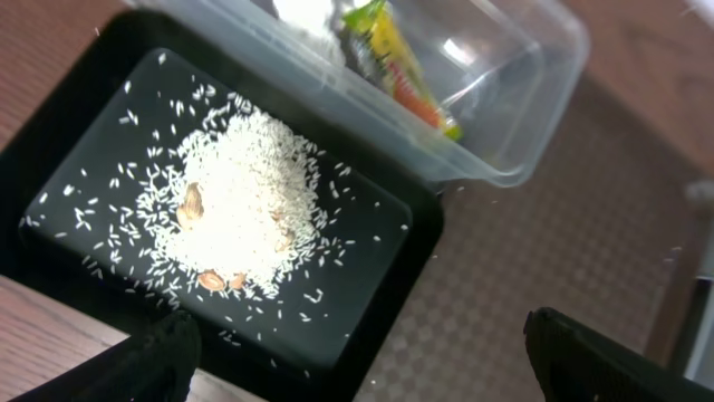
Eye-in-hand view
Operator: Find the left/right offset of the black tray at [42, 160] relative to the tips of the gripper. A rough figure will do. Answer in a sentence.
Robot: I need to move sideways to line up with the black tray, and the move is 0.21 m left.
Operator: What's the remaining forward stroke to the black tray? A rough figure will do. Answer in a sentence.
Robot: Counting only the direction the gripper points, the black tray is ahead of the jaw tips by 0.16 m.
